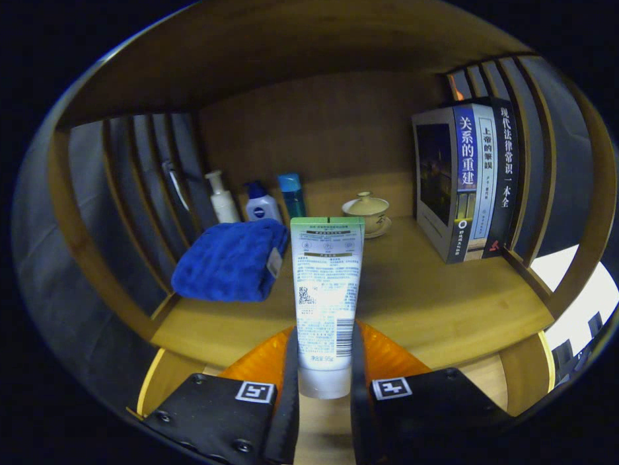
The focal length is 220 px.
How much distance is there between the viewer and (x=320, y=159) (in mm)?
403

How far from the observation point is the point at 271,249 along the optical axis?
32.6cm

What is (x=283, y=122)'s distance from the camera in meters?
0.371

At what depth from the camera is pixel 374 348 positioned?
0.315ft

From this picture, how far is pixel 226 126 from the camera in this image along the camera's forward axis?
1.258 ft

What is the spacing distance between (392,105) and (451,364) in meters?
0.466

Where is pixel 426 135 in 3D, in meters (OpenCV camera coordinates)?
(0.179, -0.178, 0.271)

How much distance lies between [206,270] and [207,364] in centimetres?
15.5

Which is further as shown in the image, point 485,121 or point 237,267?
point 237,267

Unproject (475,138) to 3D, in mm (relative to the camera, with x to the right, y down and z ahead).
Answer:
(191, -130, 174)

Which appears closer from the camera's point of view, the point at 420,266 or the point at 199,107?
the point at 420,266

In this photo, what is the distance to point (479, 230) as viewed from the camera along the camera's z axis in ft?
0.768

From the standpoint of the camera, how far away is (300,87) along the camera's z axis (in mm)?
328

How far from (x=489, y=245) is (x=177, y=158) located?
22.07 inches

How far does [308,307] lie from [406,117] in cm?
41.8

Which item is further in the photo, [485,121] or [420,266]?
[420,266]

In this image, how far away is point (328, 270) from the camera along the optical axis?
11.2 centimetres
